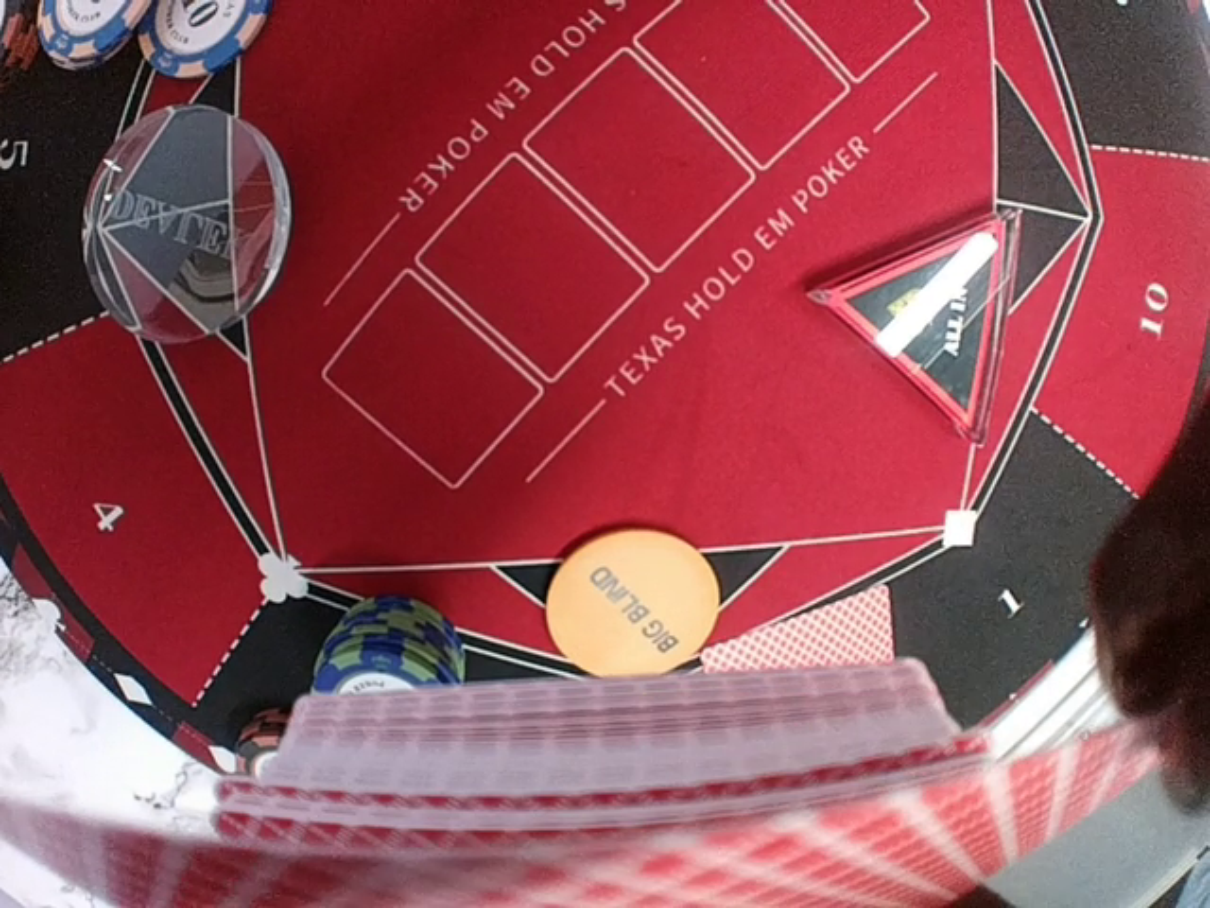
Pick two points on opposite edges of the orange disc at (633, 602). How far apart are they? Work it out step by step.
Physical span ≈ 4.8 cm
Edge pixels: (547, 602), (719, 602)
Apparent span = 719 - 547 = 172 px
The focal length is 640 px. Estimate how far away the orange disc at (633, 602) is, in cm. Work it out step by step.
Depth = focal length · physical span / apparent span = 640 · 4.8 / 172 = 17.9 cm
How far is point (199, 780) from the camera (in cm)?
19.0
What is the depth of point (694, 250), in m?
0.148
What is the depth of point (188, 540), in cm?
15.7
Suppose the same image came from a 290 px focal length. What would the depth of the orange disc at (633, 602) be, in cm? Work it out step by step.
Depth = focal length · physical span / apparent span = 290 · 4.8 / 172 = 8.1 cm
